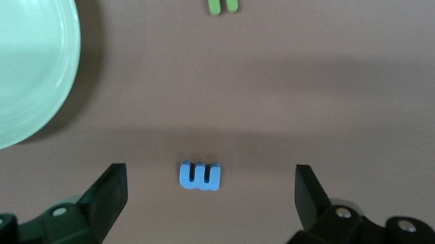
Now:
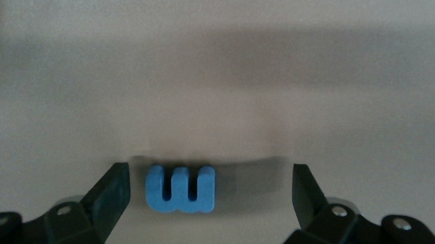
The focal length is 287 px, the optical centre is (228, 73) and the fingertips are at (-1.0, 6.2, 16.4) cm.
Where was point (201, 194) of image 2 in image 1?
[212, 179]
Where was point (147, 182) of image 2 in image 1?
[180, 168]
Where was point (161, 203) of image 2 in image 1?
[187, 183]
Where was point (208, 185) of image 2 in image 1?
[216, 173]
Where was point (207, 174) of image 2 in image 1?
[216, 167]
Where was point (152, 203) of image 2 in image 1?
[182, 182]
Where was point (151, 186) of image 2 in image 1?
[183, 171]
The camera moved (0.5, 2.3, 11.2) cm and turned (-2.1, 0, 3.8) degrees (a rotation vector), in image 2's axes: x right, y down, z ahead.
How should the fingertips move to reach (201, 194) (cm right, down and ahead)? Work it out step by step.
Same point in image 1: (212, 179)
Lens distortion: small
With the camera's turn undone = (212, 179) rotated by (2.1, 0, -3.8) degrees = (219, 168)
Parallax in y = 168 - 194 = -26 px
Pixels from centre = 168 - 73 = 95 px
Depth = (focal length * move down - pixels from centre * move ahead) / parallax = (287 * 2.3 - 95 * 11.2) / (-26) = (660.1 - 1064) / (-26) = -403.9 / (-26) = 15.5 cm
Right of the camera = (x - centre x) * depth / focal length = (201 - 228) * 15.5 / 287 = -1.5 cm
Down from the camera = (y - centre y) * depth / focal length = (194 - 73) * 15.5 / 287 = 6.5 cm
From the fingertips = (right, down, depth) - fingertips = (-1.5, 6.5, 15.5) - (-1.0, 6.2, 16.4) = (-0.5, 0.3, -0.9) cm
Between the fingers? yes
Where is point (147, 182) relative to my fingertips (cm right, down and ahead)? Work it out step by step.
Same point in image 1: (180, 168)
Lens distortion: small
With the camera's turn undone = (180, 168) rotated by (2.1, 0, -3.8) degrees = (187, 159)
Parallax in x = 187 - 147 = 40 px
Pixels from centre = 187 - 228 = -41 px
Depth = (focal length * move right - pixels from centre * move ahead) / parallax = (287 * 0.5 - (-41) * 11.2) / 40 = (143.5 - (-459.2)) / 40 = 602.7 / 40 = 15.1 cm
Right of the camera = (x - centre x) * depth / focal length = (147 - 228) * 15.1 / 287 = -4.3 cm
Down from the camera = (y - centre y) * depth / focal length = (182 - 73) * 15.1 / 287 = 5.7 cm
From the fingertips = (right, down, depth) - fingertips = (-4.3, 5.7, 15.1) - (-1.0, 6.2, 16.4) = (-3.3, -0.5, -1.3) cm
Between the fingers? maybe
